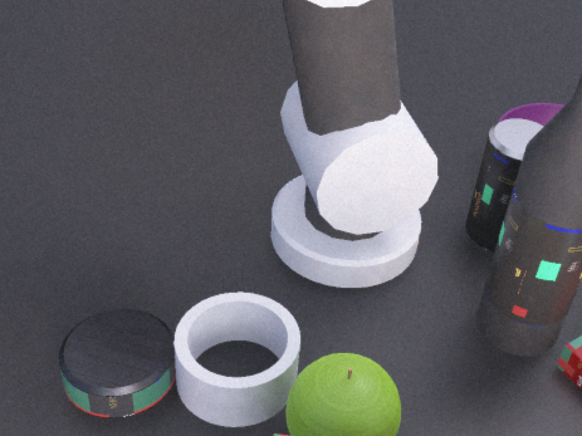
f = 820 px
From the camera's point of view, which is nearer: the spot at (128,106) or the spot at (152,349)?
The spot at (152,349) is closer to the camera.
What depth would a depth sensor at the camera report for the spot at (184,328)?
64.0 cm from the camera.
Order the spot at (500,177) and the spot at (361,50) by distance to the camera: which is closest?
Closer: the spot at (361,50)
